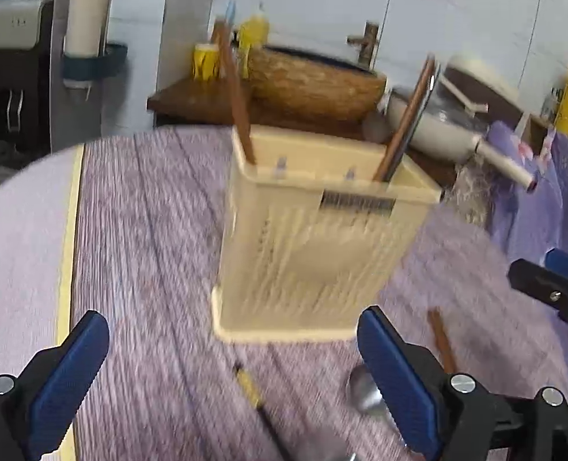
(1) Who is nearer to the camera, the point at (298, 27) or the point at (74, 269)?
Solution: The point at (74, 269)
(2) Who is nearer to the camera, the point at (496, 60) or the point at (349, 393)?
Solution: The point at (349, 393)
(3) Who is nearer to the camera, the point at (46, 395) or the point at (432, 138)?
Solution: The point at (46, 395)
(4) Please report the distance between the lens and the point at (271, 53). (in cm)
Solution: 77 cm
